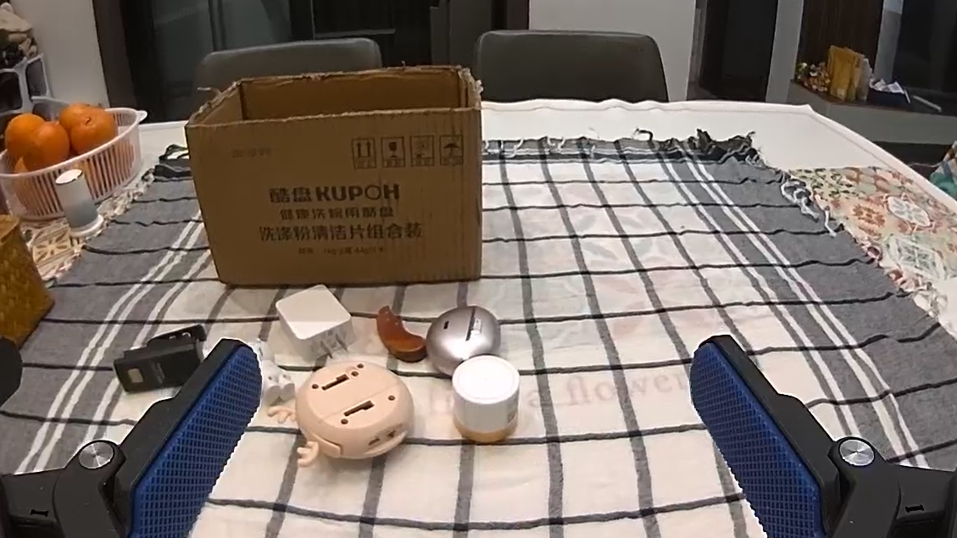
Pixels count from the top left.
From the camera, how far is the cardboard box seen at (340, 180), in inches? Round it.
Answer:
15
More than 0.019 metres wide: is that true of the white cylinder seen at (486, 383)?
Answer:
Yep.
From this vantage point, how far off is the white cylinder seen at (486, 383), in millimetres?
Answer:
289
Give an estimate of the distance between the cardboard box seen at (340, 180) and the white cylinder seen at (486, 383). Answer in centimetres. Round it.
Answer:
19
